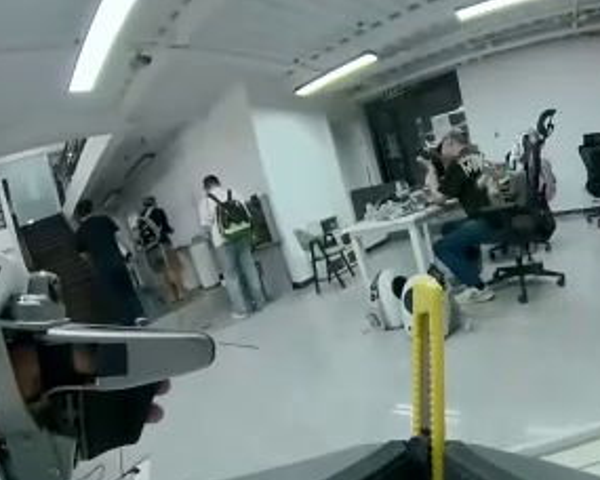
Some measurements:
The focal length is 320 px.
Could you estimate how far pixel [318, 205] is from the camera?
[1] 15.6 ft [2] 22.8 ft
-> [1] 15.6 ft
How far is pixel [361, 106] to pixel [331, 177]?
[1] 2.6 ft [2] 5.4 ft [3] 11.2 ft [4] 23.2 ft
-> [2] 5.4 ft
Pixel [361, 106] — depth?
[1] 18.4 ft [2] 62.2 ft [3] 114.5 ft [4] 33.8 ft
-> [1] 18.4 ft
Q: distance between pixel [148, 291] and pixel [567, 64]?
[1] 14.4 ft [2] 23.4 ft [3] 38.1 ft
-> [2] 23.4 ft
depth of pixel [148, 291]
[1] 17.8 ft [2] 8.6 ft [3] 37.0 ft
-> [1] 17.8 ft
